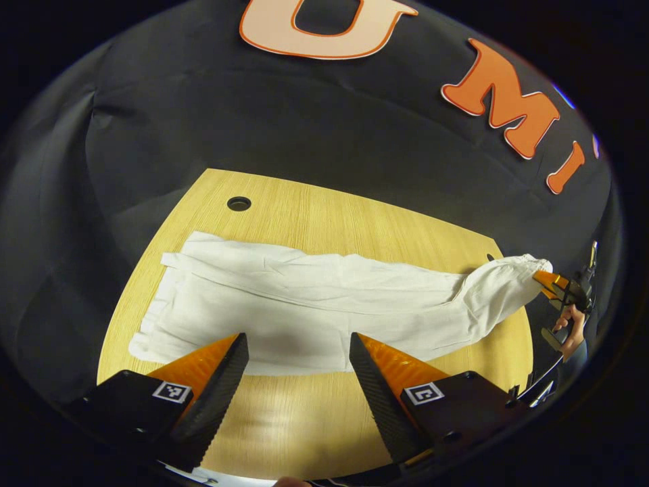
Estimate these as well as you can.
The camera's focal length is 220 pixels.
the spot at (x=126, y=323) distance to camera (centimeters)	21.2
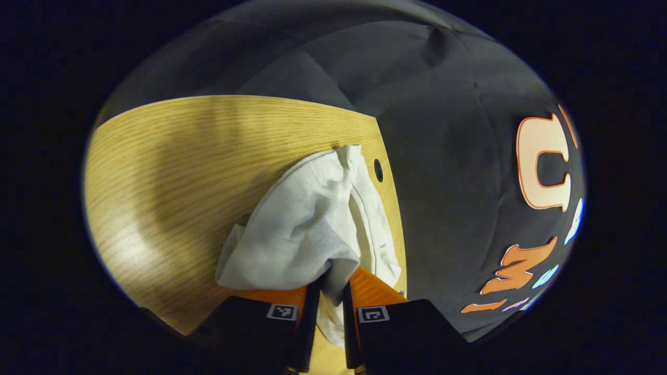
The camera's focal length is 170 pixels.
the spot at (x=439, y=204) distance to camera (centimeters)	43.3
